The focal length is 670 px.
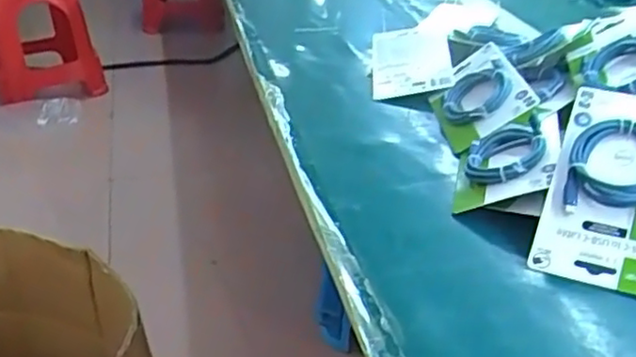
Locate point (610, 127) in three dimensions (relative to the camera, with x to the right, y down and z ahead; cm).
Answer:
(24.7, -4.3, 57.5)

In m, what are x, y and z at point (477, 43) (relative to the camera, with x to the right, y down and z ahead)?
(0.209, -0.176, 0.893)

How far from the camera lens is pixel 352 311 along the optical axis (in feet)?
1.637

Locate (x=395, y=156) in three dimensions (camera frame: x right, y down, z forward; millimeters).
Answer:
(80, -22, 696)

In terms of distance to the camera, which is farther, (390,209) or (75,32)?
(75,32)

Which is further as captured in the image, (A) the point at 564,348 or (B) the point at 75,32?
(B) the point at 75,32

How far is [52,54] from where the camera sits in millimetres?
2658

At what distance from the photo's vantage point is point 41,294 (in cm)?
101.9

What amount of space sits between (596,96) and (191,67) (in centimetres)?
225.9

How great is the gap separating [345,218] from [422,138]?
17.8 centimetres

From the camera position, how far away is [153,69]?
2777mm

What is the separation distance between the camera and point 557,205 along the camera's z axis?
55.8cm

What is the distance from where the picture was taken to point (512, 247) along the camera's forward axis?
1.831ft

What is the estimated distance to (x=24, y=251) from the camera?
0.988 metres

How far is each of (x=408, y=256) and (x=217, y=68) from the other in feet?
6.873

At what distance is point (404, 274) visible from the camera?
0.533 m

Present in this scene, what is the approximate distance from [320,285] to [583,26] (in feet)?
2.773

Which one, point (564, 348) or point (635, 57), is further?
point (635, 57)

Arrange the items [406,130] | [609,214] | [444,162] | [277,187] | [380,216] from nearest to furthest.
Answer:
[609,214], [380,216], [444,162], [406,130], [277,187]

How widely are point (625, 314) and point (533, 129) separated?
225mm

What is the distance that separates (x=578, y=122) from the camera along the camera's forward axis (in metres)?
0.587

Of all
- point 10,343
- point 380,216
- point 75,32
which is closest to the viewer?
point 380,216

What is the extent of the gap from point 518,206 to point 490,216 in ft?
0.084
